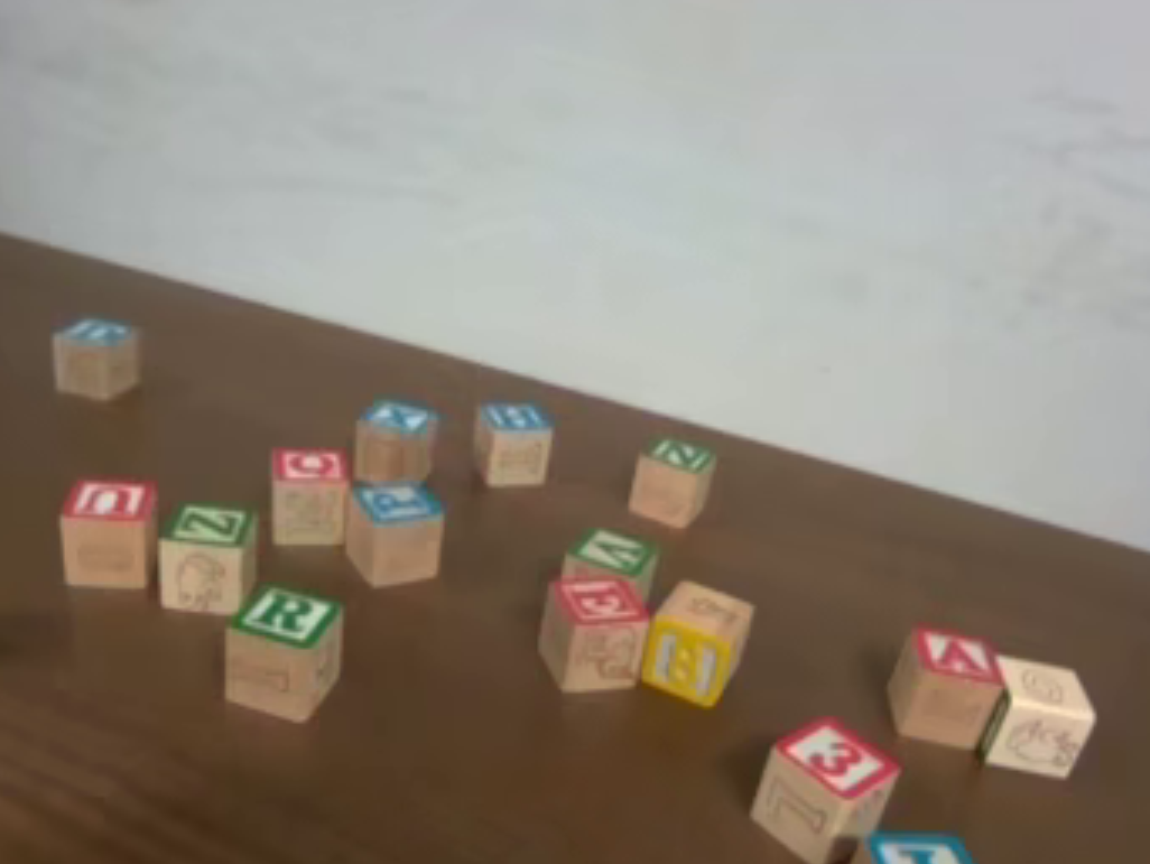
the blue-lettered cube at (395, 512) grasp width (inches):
1.5
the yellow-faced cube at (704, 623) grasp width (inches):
1.3
